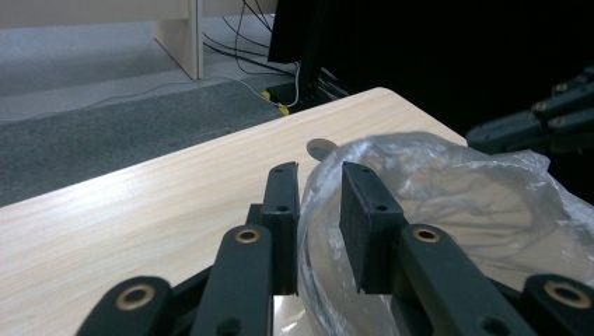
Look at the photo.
Input: What's the range from the camera to the spot at (275, 118)?
Output: 60.2 inches.
Input: camera to the spot at (53, 300) distance pls
Output: 9.0 inches.
Input: Quick sanity check: the spot at (111, 73) more than 80 inches out from the camera? Write 1 for yes and 0 for no.
Output: 0
Input: what depth is the spot at (166, 220) at
Output: 11.7 inches.
Input: Depth to the spot at (146, 105), please.
Output: 55.2 inches.
